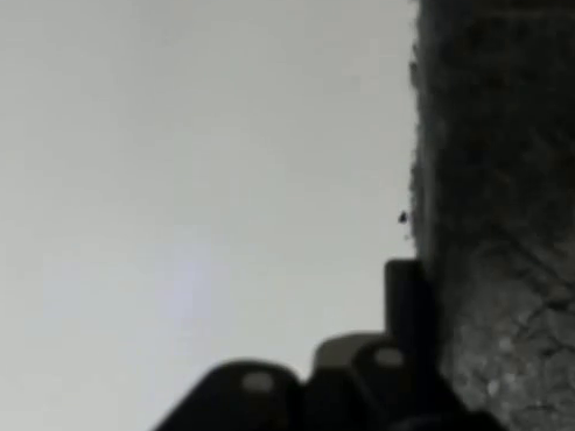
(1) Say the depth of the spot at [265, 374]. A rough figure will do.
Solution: 0.12m.
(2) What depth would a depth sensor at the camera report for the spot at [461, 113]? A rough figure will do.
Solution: 0.13m.
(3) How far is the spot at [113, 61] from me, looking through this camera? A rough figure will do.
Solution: 0.27m.
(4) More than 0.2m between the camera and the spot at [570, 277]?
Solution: No.
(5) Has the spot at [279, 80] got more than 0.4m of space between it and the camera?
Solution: No.
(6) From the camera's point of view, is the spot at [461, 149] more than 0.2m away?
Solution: No.
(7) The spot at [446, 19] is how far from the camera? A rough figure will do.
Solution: 0.13m.
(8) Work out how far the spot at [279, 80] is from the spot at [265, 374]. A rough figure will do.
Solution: 0.16m.
